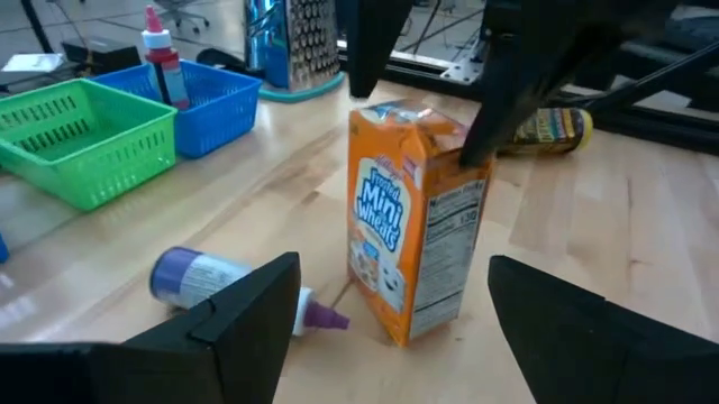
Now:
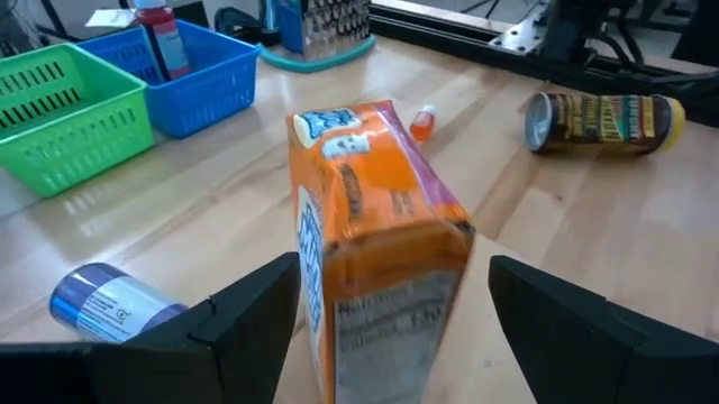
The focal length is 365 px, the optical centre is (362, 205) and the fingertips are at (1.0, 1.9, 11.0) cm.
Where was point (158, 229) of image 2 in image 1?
[204, 228]
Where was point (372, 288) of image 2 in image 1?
[445, 190]
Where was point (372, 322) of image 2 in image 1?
[443, 219]
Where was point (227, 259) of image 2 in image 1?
[272, 245]
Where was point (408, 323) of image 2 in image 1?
[459, 223]
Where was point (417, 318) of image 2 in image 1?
[464, 219]
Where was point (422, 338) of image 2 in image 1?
[465, 236]
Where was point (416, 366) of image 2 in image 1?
[461, 264]
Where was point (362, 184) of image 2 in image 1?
[431, 130]
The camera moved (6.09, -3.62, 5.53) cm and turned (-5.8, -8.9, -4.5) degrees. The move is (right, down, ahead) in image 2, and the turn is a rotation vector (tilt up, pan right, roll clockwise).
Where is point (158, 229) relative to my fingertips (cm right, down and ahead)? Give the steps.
Match in image 1: (204, 228)
Lens distortion: small
Without the rotation = (204, 228) rotated by (5.8, 8.9, 4.5) degrees = (268, 181)
Shift in x = 268 − 158 = 110 px
Pixels from centre = 268 − 362 = -94 px
Depth = (focal length × move right − pixels from centre × move ahead) / shift = (365 × 6.09 − (-94) × 5.53) / 110 = (2222.85 − (-519.82)) / 110 = 2742.67 / 110 = 24.9 cm
Right of the camera = (x − centre x) × depth / focal length = (158 − 362) × 24.9 / 365 = -13.9 cm
Down from the camera = (y − centre y) × depth / focal length = (229 − 205) × 24.9 / 365 = 1.6 cm
Offset = (right, down, depth) − fingertips = (-13.9, 1.6, 24.9) − (1.0, 1.9, 11.0) = (-14.9, -0.3, 13.9) cm
If I closed now, would that point be between the fingertips? no
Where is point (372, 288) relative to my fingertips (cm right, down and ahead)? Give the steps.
Match in image 1: (445, 190)
Lens distortion: small
Without the rotation = (445, 190) rotated by (5.8, 8.9, 4.5) degrees = (511, 160)
Shift in x = 511 − 372 = 139 px
Pixels from centre = 511 − 362 = 149 px
Depth = (focal length × move right − pixels from centre × move ahead) / shift = (365 × 6.09 − 149 × 5.53) / 139 = (2222.85 − 823.97) / 139 = 1398.88 / 139 = 10.1 cm
Right of the camera = (x − centre x) × depth / focal length = (372 − 362) × 10.1 / 365 = 0.3 cm
Down from the camera = (y − centre y) × depth / focal length = (288 − 205) × 10.1 / 365 = 2.3 cm
Offset = (right, down, depth) − fingertips = (0.3, 2.3, 10.1) − (1.0, 1.9, 11.0) = (-0.7, 0.4, -0.9) cm
If I closed now, would that point be between the fingertips? yes
